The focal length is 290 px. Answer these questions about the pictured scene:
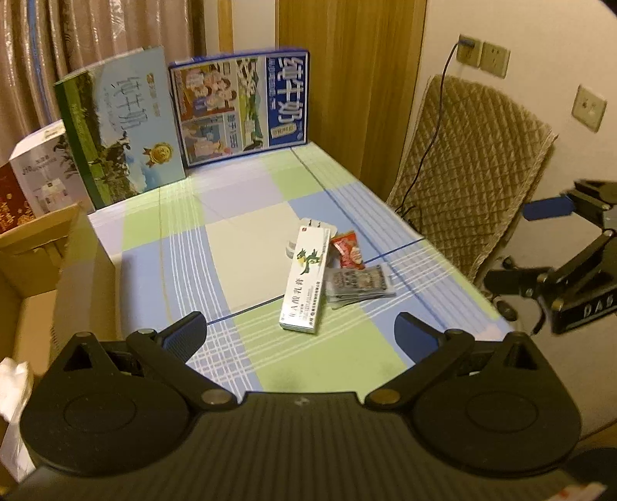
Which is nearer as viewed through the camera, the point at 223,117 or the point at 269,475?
the point at 269,475

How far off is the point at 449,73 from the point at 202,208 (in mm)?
787

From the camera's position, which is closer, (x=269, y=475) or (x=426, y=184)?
(x=269, y=475)

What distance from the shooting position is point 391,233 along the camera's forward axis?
1.421 ft

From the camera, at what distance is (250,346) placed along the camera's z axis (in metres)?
0.30

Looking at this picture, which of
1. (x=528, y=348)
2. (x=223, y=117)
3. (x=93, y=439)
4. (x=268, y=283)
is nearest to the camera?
(x=93, y=439)

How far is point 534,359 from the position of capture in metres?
0.06

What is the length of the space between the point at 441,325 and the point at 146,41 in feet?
4.81

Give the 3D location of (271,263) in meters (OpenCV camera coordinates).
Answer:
(-0.041, 0.026, 0.386)

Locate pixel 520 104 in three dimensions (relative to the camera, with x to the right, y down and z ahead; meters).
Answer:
(0.566, -0.362, 0.514)

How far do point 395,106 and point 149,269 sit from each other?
0.85m

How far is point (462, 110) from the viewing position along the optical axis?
64.0 cm

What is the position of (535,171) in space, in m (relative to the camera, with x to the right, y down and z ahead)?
(0.556, -0.174, 0.502)

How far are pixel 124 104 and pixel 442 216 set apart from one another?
867 millimetres

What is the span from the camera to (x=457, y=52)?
0.61 m

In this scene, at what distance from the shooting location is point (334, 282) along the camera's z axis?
0.34 m

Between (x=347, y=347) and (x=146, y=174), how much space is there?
1.503 ft

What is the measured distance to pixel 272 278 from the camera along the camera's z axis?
0.37 meters

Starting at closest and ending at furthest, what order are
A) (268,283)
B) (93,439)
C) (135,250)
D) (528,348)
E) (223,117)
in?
(93,439)
(528,348)
(268,283)
(135,250)
(223,117)

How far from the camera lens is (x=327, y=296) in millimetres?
337

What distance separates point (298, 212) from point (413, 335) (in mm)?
365

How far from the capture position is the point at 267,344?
0.990 feet

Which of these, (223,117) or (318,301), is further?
(223,117)
